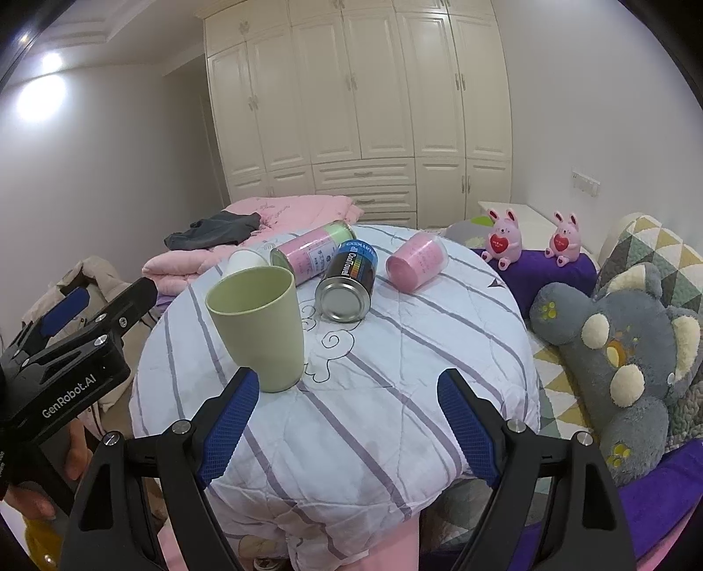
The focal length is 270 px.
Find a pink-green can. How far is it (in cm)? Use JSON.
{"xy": [308, 254], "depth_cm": 38.6}
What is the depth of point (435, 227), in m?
2.056
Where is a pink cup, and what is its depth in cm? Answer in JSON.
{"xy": [421, 258], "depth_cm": 33.9}
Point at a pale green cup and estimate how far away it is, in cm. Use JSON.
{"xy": [255, 318], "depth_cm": 18.8}
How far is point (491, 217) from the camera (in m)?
0.666
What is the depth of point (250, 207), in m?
1.499
